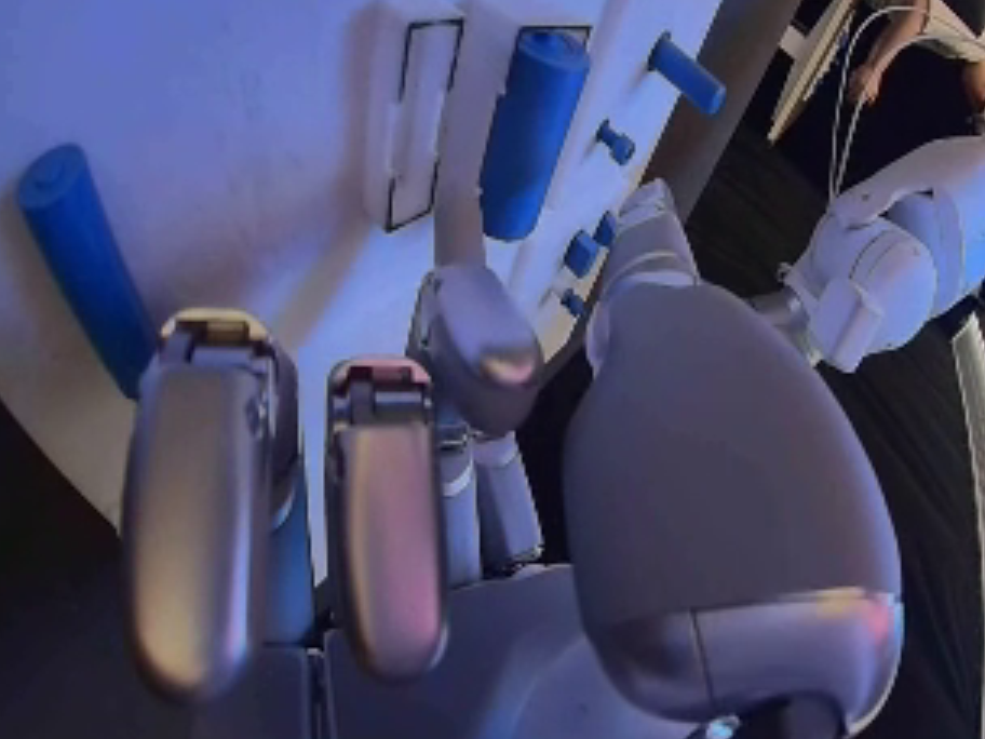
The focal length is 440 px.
The real-world width of the blue block @ (549, 69) is close to 0.9 inches.
In camera coordinates, the blue block @ (549, 69) has a depth of 4.8 inches.
